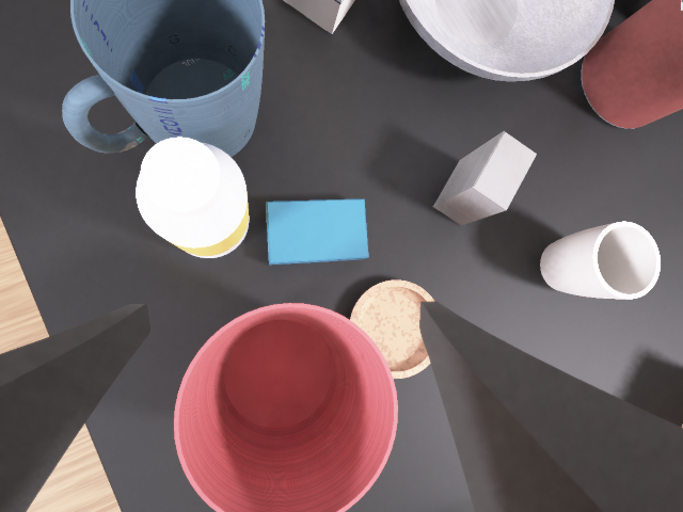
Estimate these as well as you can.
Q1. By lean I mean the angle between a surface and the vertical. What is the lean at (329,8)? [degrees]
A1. 0 deg.

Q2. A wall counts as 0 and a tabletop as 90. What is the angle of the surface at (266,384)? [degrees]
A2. 90 deg.

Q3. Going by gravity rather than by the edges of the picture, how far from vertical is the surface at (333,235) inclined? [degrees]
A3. 90 deg.

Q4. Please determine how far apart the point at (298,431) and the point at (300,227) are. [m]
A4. 0.122 m.

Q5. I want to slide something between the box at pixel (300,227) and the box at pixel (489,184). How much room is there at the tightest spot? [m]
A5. 0.052 m.

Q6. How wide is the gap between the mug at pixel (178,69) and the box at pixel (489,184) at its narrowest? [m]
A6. 0.127 m.

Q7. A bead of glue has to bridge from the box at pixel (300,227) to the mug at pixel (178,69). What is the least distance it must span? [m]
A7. 0.037 m.

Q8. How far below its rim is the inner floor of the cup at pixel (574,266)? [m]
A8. 0.055 m.

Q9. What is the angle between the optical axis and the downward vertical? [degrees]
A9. 12 deg.

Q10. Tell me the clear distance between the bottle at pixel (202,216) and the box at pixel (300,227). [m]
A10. 0.011 m.

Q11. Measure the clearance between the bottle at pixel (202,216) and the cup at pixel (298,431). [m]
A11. 0.038 m.

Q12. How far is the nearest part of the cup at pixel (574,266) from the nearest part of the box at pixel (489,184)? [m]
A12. 0.058 m.

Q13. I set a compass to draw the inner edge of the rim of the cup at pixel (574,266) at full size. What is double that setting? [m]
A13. 0.041 m.

